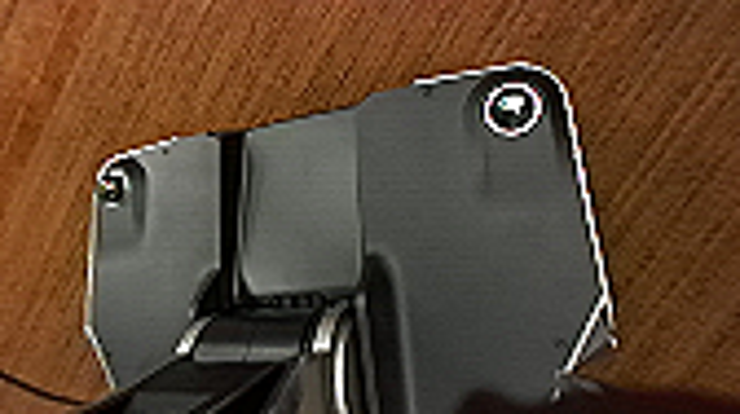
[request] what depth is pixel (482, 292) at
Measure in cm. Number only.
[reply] 39.1
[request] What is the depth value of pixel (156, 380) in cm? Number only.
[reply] 33.8
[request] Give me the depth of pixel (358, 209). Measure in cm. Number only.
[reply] 46.8
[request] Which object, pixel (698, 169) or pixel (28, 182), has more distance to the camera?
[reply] pixel (28, 182)
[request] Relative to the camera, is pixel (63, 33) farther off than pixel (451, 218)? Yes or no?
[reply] Yes
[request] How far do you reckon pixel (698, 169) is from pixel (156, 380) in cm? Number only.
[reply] 73.4
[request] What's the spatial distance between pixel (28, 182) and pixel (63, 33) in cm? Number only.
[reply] 37.8
